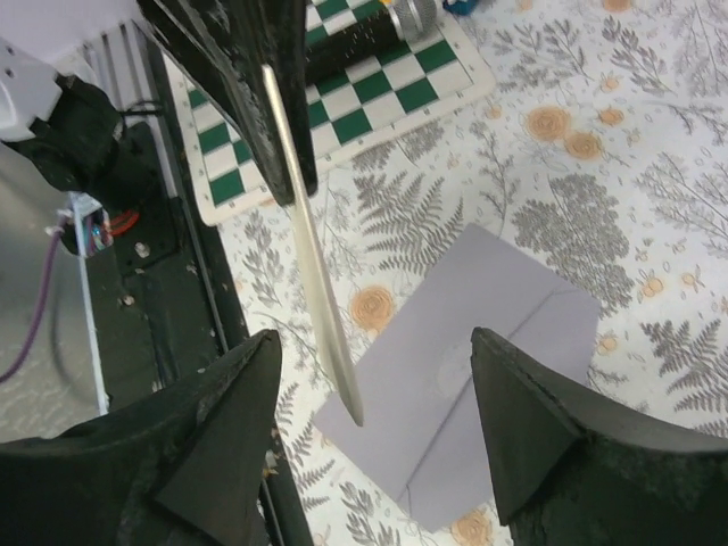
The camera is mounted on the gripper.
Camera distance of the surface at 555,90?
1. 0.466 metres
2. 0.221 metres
1
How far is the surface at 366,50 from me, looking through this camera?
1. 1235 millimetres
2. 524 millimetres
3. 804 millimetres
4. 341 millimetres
2
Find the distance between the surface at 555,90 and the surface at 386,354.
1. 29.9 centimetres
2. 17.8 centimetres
1
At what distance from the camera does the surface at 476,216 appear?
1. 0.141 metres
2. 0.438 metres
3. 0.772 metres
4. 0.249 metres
2
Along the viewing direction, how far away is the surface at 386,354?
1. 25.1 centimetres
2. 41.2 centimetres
2
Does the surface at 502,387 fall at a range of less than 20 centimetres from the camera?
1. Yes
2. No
1
